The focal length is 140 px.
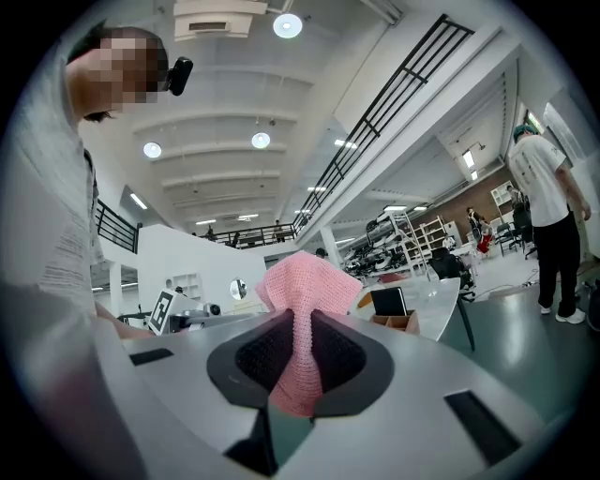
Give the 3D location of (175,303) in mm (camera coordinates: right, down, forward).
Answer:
(-164, 81, 138)

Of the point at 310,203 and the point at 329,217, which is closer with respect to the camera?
the point at 329,217

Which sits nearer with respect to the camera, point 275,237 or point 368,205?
point 368,205

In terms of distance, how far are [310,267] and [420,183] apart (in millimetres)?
5063

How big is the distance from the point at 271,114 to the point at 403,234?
5.23 m

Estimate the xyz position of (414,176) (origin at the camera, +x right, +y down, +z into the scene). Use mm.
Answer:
(2945, -1680, 2953)

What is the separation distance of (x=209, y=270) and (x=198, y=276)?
1.134ft

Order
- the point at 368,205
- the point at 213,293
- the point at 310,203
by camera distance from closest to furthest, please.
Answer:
the point at 213,293, the point at 368,205, the point at 310,203

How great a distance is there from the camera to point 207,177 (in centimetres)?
514.9

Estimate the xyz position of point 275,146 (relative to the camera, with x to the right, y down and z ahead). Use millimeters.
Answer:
(-1102, -3800, 5058)

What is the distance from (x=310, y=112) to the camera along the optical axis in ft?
11.86

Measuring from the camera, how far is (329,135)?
4604mm

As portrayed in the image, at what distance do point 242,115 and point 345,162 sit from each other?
367.3 cm

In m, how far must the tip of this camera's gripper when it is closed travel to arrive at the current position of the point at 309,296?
0.01

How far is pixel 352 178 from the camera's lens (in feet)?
8.89

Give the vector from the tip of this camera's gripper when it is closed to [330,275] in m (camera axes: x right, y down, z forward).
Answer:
(0.032, -0.023, 0.014)

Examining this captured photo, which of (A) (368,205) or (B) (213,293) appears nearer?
(B) (213,293)

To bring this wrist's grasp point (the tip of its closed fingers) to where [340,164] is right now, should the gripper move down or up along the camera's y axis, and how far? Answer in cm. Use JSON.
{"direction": "up", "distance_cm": 209.0}

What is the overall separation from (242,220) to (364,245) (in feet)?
24.45

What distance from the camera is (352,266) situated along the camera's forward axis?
146.21 inches

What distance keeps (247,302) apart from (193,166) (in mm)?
5672

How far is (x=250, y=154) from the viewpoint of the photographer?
5.07 metres

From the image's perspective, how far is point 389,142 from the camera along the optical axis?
1.82 meters

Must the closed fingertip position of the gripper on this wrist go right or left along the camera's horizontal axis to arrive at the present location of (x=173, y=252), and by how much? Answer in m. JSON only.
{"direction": "left", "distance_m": 3.588}

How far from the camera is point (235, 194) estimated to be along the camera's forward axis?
6.63 meters

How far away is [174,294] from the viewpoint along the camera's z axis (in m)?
0.15

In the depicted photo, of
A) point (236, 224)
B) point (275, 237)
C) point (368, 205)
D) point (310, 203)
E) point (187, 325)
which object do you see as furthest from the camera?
point (236, 224)
